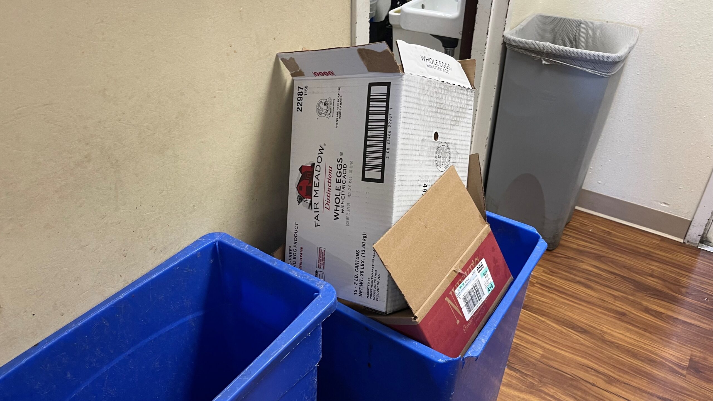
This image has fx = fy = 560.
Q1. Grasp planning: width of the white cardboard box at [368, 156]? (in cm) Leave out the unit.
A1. 29.1

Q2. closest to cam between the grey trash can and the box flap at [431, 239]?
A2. box flap

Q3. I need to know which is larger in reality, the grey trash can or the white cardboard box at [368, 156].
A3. grey trash can

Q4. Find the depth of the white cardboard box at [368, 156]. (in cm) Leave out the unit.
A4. 88.6

